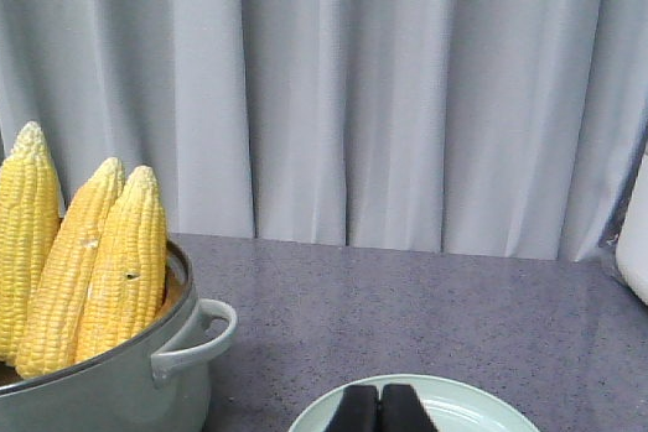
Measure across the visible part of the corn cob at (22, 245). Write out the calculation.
True size ≈ 18.4 cm
Edges: (11, 364), (35, 123)
Size in the image = √((35 − 11)² + (364 − 123)²) = 242 px
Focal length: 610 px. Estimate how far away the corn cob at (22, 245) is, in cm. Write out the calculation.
Distance = focal length × true size / size in the image = 610 × 18.4 / 242 = 46.4 cm
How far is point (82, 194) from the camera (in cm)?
46.7
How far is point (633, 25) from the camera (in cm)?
68.9
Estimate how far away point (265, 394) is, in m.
0.536
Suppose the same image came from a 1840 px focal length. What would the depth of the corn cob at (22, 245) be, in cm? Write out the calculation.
Distance = focal length × true size / size in the image = 1840 × 18.4 / 242 = 139.9 cm
